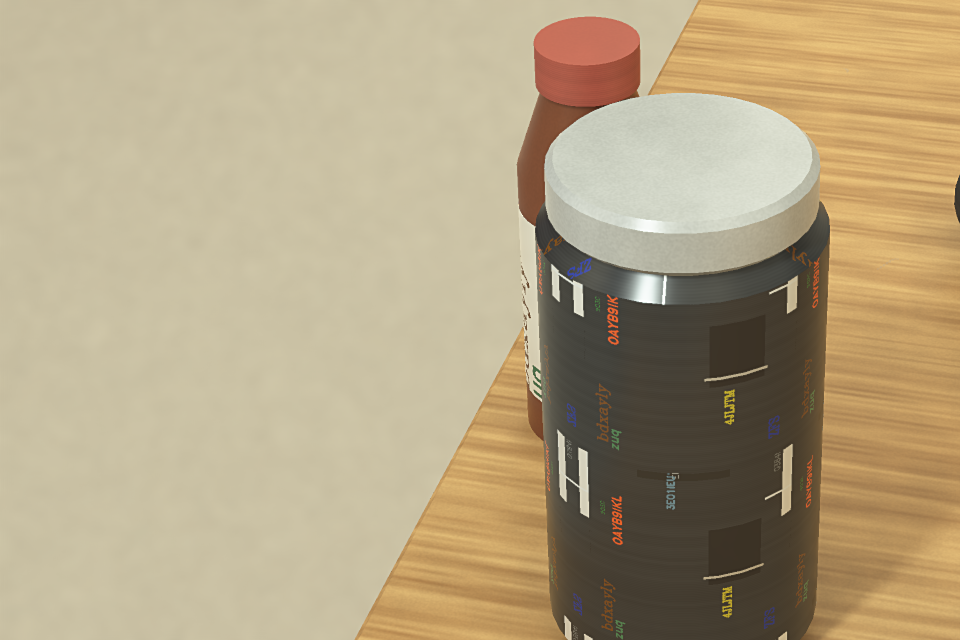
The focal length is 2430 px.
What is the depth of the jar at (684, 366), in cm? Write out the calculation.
Physical size ≈ 7.2 cm
Edge pixels: (540, 366), (824, 366)
Size in pixels = 824 - 540 = 284 px
Distance = focal length * physical size / size in pixels = 2430 * 7.2 / 284 = 61.6 cm
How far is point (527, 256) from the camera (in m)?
0.71
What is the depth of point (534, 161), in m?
0.69
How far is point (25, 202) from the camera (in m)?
2.43
